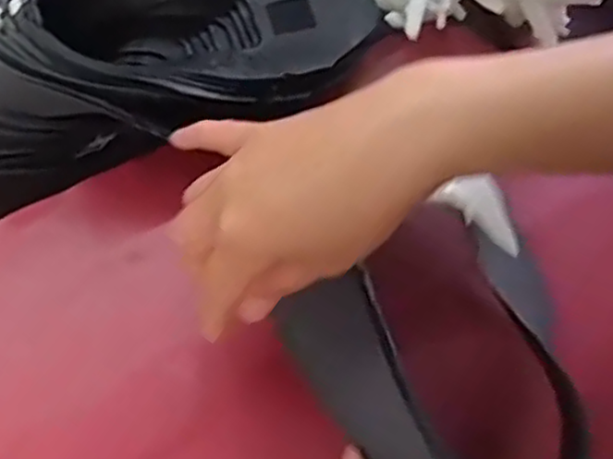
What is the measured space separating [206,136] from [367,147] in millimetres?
105

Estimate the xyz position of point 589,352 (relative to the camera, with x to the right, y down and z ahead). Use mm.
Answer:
(147, 63, 404)

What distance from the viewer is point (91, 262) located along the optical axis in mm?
411

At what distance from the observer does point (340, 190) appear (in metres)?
0.28

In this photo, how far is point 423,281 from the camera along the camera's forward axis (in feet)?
1.24

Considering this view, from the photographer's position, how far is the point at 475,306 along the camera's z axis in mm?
380

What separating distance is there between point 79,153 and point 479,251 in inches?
9.84

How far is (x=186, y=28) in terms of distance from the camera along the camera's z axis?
49.5cm

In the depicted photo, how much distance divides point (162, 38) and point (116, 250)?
16.6cm

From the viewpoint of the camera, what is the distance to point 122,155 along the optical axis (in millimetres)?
466

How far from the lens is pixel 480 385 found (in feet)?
1.25

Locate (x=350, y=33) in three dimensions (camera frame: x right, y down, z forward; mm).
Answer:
(29, -132, 481)

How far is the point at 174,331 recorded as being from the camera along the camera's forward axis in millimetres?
393

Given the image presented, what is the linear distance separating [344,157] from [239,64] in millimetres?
193

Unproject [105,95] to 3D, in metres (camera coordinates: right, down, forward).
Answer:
(-0.114, -0.076, 0.399)

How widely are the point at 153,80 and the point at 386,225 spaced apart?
179 mm

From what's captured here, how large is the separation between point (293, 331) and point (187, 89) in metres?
0.15

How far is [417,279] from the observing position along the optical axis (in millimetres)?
377
